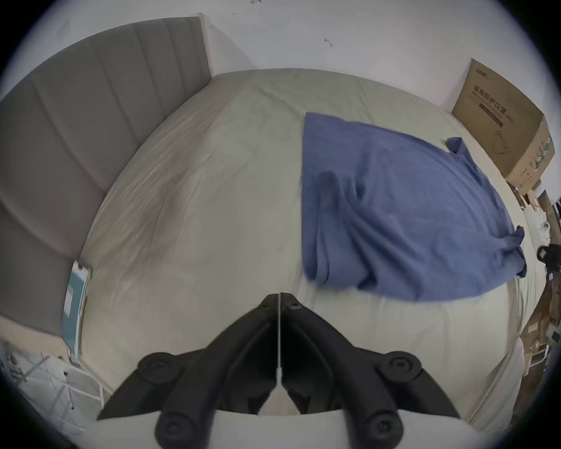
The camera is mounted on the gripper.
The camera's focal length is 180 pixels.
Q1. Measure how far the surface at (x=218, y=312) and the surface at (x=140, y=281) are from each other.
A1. about 0.114 m

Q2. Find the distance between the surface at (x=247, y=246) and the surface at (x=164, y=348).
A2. about 0.156 m

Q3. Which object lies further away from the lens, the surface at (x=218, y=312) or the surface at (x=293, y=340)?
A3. the surface at (x=218, y=312)

